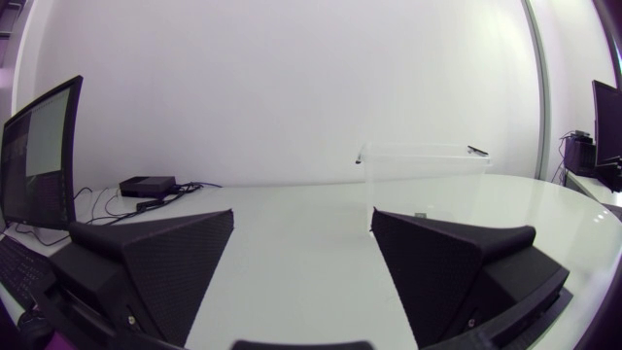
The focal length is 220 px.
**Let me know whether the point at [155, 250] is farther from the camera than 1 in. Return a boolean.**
True

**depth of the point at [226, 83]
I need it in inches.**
28.4 in

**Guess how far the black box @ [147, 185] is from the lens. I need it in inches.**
26.4 in

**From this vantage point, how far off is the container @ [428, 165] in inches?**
13.8 in

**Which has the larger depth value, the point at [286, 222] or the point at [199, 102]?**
The point at [199, 102]

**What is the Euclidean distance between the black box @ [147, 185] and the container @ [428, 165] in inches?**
34.1 in

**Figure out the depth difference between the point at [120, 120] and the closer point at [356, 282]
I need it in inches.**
17.4 in

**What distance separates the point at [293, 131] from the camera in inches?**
30.1 in

